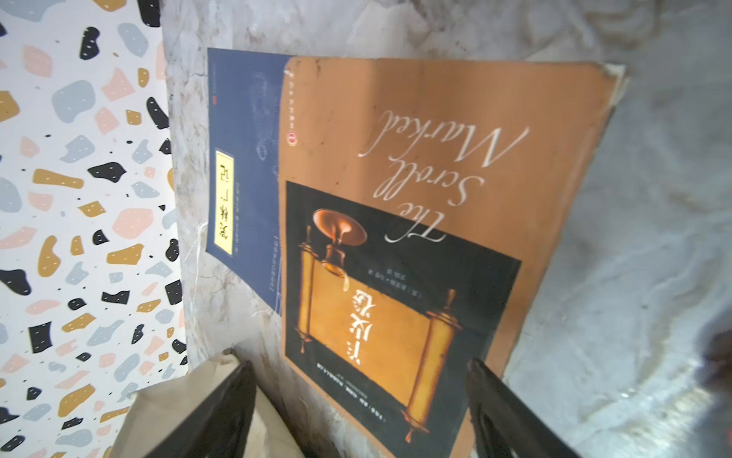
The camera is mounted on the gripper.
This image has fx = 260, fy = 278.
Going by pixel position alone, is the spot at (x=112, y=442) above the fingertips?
No.
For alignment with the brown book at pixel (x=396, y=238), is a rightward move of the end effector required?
yes
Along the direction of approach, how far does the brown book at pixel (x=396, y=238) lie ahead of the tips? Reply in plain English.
It's 5.4 cm.
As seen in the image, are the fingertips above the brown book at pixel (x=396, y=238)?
No.
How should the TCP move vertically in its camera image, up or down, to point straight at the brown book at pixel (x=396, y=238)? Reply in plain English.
That's a move up.
